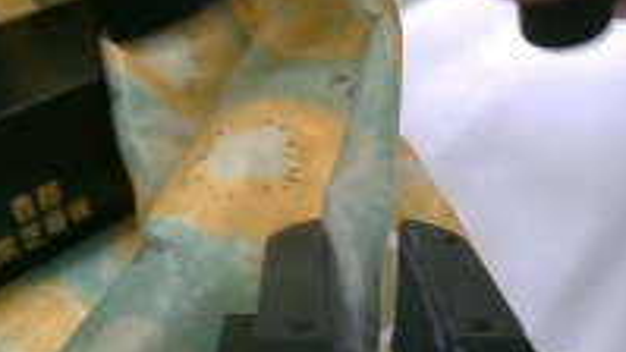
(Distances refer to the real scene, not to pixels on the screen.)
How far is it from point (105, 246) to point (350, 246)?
0.417 ft

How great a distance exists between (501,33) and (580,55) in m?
0.04

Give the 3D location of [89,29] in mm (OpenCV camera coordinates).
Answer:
(-67, -44, 209)

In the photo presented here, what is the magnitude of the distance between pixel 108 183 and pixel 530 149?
0.18 metres

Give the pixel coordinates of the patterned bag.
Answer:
[259, 158]

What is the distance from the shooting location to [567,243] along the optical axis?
253mm

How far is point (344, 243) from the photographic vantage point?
0.331ft

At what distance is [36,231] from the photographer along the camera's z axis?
0.19m

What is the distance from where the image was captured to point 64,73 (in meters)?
0.19

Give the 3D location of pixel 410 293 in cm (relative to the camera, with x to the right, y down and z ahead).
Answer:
(1.3, 1.6, 9.2)

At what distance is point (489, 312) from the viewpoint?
0.08 meters

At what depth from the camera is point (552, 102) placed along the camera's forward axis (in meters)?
0.33

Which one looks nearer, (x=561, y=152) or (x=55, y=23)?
(x=55, y=23)

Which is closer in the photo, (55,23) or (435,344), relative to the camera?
(435,344)

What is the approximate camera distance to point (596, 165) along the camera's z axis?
0.967 feet

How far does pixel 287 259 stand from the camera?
94 mm

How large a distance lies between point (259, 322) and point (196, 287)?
0.04 metres
